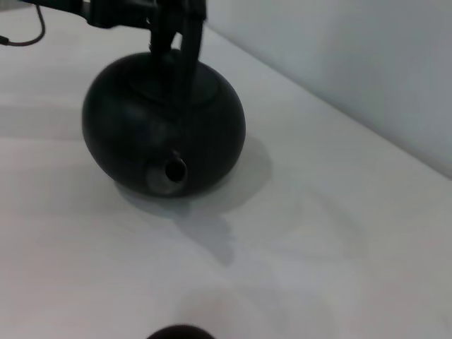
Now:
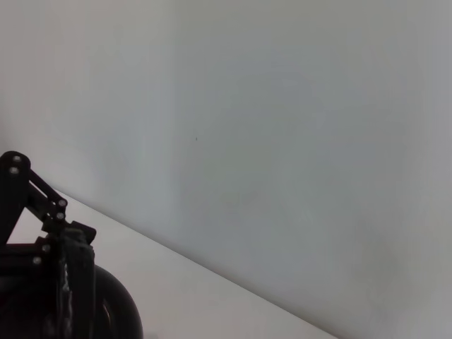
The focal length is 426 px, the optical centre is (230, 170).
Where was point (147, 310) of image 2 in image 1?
[293, 148]
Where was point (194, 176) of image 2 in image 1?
[368, 10]
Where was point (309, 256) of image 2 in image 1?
out of view
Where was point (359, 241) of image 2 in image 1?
out of view
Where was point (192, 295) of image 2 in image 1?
[340, 143]
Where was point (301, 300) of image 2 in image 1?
out of view
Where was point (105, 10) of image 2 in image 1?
out of view
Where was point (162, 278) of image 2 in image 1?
[307, 121]
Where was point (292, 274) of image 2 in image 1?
out of view
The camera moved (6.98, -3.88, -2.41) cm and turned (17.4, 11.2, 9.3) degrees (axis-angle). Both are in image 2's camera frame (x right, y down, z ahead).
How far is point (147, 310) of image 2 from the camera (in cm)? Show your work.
Same point in image 1: (293, 148)
Lens distortion: small
Corrected for the turn = (293, 148) rotated by (-17.4, -11.2, -9.3) degrees = (216, 276)
Parallax in x = 216 − 147 = 69 px
Pixels from centre = 216 − 230 = -14 px
Depth = (focal length × move right − pixels from centre × move ahead) / parallax = (426 × 6.98 − (-14) × (-2.41)) / 69 = (2973.48 − 33.74) / 69 = 2939.74 / 69 = 42.6 cm
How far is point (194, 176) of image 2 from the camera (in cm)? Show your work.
Same point in image 1: (368, 10)
Lens distortion: small
Corrected for the turn = (368, 10) rotated by (-17.4, -11.2, -9.3) degrees = (260, 138)
Parallax in x = 260 − 194 = 66 px
Pixels from centre = 260 − 230 = 30 px
Depth = (focal length × move right − pixels from centre × move ahead) / parallax = (426 × 6.98 − 30 × (-2.41)) / 66 = (2973.48 − (-72.3)) / 66 = 3045.78 / 66 = 46.1 cm
